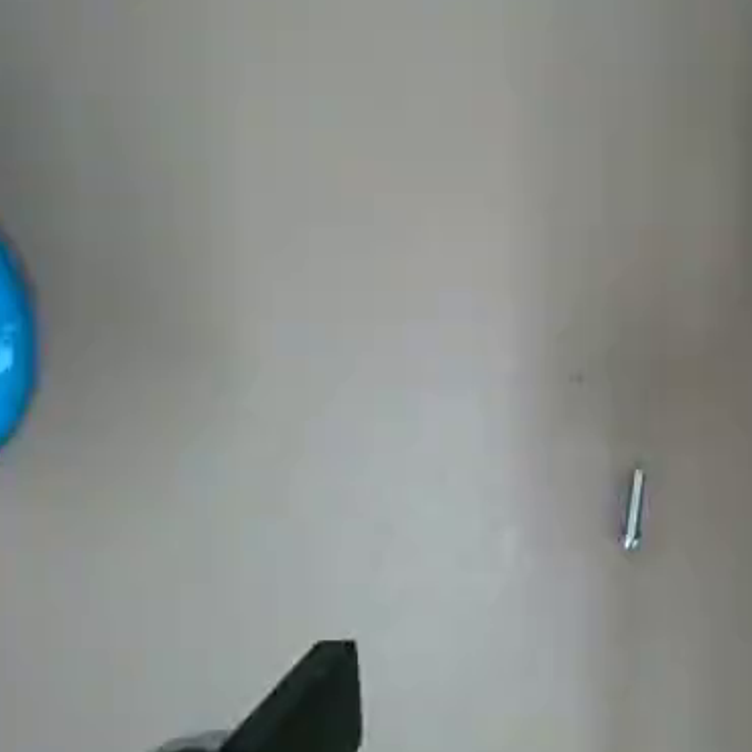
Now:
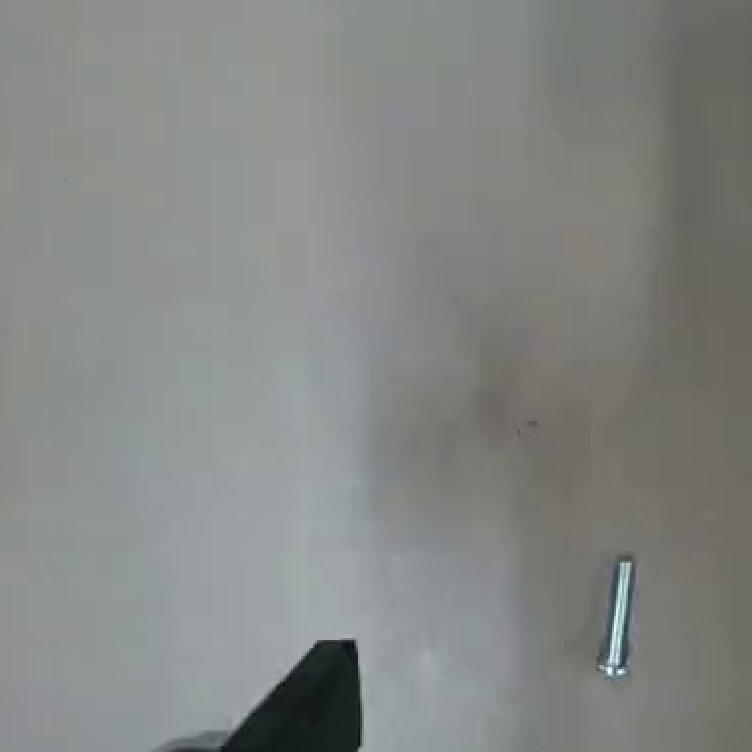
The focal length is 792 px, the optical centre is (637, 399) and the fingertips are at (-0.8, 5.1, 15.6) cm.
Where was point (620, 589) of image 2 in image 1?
[635, 488]
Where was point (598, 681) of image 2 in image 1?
[620, 555]
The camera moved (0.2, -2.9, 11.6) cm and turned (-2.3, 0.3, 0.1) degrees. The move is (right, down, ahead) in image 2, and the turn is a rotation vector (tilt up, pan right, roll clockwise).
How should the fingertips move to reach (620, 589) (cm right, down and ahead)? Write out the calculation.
Match in image 1: (635, 488)
Lens distortion: small
Corrected for the turn = (635, 488) rotated by (2.3, -0.3, -0.1) degrees = (631, 456)
Shift in y = 456 - 589 = -133 px
Pixels from centre = 456 - 399 = 57 px
Depth = (focal length * move down - pixels from centre * move ahead) / shift = (792 * (-2.9) - 57 * 11.6) / (-133) = (-2296.8 - 661.2) / (-133) = -2958 / (-133) = 22.2 cm
Right of the camera = (x - centre x) * depth / focal length = (620 - 637) * 22.2 / 792 = -0.5 cm
Down from the camera = (y - centre y) * depth / focal length = (589 - 399) * 22.2 / 792 = 5.3 cm
Offset = (right, down, depth) - fingertips = (-0.5, 5.3, 22.2) - (-0.8, 5.1, 15.6) = (0.3, 0.2, 6.6) cm
Would closing now pinch that exact spot? no
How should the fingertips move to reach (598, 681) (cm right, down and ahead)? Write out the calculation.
Match in image 1: (620, 555)
Lens distortion: small
Corrected for the turn = (620, 555) rotated by (2.3, -0.3, -0.1) degrees = (616, 522)
Shift in y = 522 - 681 = -159 px
Pixels from centre = 522 - 399 = 123 px
Depth = (focal length * move down - pixels from centre * move ahead) / shift = (792 * (-2.9) - 123 * 11.6) / (-159) = (-2296.8 - 1426.8) / (-159) = -3723.6 / (-159) = 23.4 cm
Right of the camera = (x - centre x) * depth / focal length = (598 - 637) * 23.4 / 792 = -1.2 cm
Down from the camera = (y - centre y) * depth / focal length = (681 - 399) * 23.4 / 792 = 8.3 cm
Offset = (right, down, depth) - fingertips = (-1.2, 8.3, 23.4) - (-0.8, 5.1, 15.6) = (-0.4, 3.2, 7.8) cm
Would closing now pinch that exact spot? no
